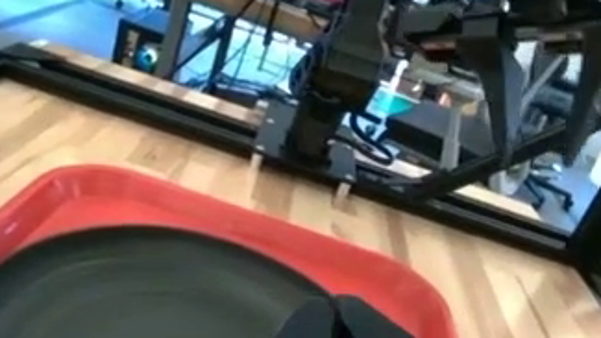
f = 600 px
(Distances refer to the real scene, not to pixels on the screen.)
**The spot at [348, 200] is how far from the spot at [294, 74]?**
roughly 16.0 centimetres

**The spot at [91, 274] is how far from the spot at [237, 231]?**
roughly 17.1 centimetres

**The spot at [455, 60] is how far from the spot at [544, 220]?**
roughly 46.2 centimetres

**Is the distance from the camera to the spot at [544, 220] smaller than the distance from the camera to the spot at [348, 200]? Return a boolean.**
false

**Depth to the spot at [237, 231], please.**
The spot at [237, 231] sits about 53.1 centimetres away.

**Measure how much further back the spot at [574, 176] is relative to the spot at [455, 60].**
About 337.9 centimetres further away.

